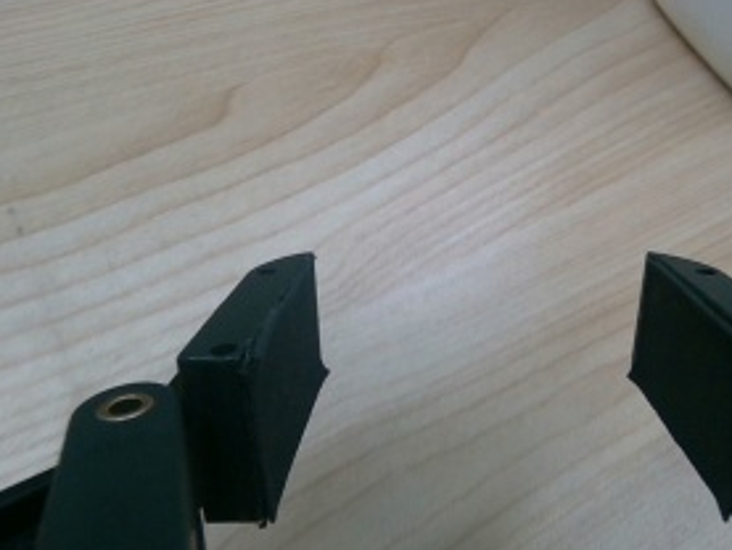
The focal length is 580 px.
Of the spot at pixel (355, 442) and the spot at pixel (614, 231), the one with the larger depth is the spot at pixel (614, 231).
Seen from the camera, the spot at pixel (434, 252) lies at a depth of 147 millimeters.
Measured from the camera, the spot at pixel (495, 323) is 136 millimeters away.
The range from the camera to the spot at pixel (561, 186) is 162 millimeters.
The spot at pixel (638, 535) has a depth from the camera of 110 millimeters.
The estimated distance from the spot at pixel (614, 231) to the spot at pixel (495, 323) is 48 millimeters.
